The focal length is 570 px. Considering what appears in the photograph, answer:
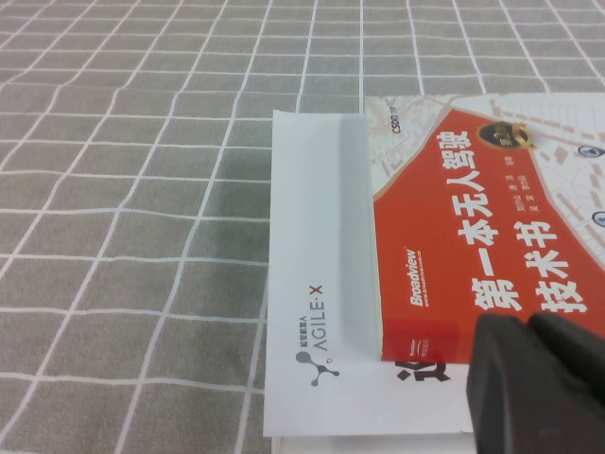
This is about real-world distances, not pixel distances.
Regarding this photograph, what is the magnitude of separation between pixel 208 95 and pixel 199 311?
22.3 cm

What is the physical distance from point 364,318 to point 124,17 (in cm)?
47.6

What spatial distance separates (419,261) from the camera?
0.729 ft

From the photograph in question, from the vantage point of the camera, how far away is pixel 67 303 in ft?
0.936

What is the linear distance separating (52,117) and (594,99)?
360 millimetres

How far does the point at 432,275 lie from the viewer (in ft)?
0.709

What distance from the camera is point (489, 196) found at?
0.822ft

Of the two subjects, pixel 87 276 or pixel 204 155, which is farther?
pixel 204 155

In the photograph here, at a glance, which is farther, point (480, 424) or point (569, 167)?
point (569, 167)

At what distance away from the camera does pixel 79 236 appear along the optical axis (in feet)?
1.059

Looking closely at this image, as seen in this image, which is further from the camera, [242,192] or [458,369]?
[242,192]

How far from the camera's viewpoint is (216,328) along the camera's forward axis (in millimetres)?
270

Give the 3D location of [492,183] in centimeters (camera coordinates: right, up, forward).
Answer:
(8.7, 2.3, 25.7)

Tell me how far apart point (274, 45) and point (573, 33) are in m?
0.269

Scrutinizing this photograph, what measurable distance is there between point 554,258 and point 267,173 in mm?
192

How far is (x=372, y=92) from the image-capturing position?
1.452 ft

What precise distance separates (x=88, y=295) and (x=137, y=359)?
52mm

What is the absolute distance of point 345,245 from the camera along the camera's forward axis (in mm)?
252

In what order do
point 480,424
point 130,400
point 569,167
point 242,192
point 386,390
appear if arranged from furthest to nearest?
point 242,192, point 569,167, point 130,400, point 386,390, point 480,424

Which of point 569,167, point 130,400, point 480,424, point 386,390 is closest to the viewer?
point 480,424

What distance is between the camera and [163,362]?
25.6 centimetres

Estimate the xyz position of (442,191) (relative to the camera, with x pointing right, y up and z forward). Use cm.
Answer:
(6.5, 1.9, 25.4)

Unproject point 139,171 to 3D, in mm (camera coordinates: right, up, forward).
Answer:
(-101, 41, 370)
